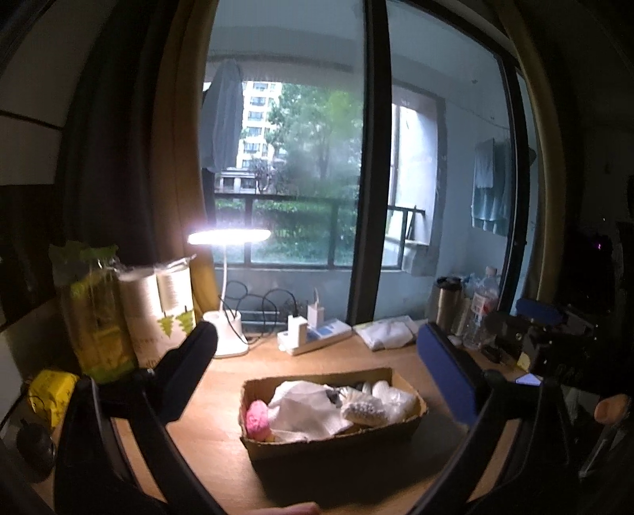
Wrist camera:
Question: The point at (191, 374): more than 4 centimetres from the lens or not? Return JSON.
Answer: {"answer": true}

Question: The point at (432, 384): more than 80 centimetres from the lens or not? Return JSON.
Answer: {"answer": false}

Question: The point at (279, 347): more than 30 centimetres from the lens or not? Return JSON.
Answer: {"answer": true}

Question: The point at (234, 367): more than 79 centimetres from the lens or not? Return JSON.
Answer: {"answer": false}

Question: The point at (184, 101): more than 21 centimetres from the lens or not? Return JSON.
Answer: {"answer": true}

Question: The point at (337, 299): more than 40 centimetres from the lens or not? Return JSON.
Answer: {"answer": true}

